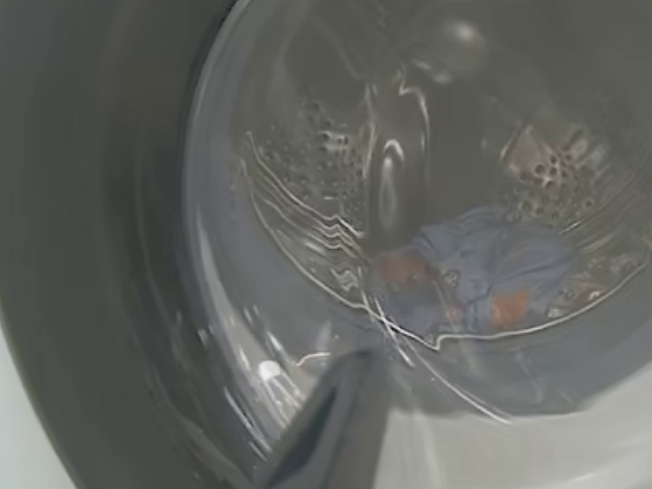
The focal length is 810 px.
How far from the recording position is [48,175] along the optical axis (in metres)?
0.394

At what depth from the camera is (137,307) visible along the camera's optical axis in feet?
1.392

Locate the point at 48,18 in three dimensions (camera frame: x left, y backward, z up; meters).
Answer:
(0.108, -0.362, 0.091)

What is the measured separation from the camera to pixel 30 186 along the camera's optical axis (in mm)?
396

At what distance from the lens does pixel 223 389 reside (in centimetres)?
44.0

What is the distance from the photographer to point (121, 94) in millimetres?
381

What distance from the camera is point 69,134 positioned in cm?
38.6

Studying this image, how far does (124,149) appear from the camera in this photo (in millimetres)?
395

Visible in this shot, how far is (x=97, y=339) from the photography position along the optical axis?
0.426 meters

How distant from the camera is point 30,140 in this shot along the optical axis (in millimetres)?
387
